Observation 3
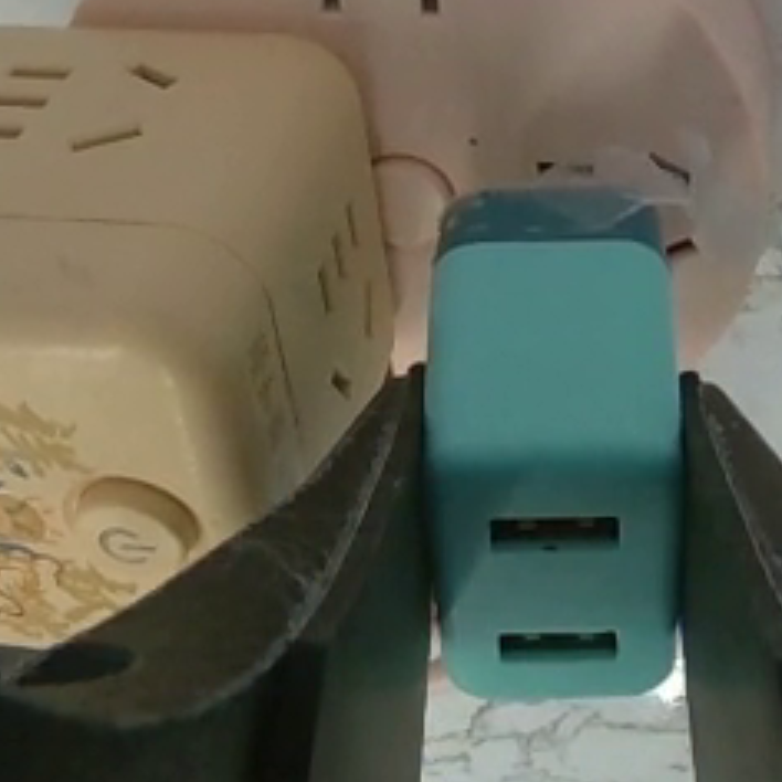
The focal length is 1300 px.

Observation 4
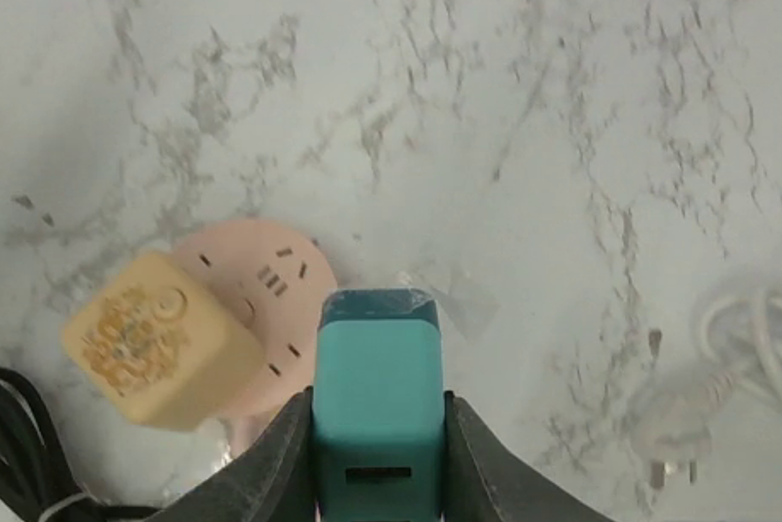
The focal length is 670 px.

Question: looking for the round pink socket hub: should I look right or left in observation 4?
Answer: left

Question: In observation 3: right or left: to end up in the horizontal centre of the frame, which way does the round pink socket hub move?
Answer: left

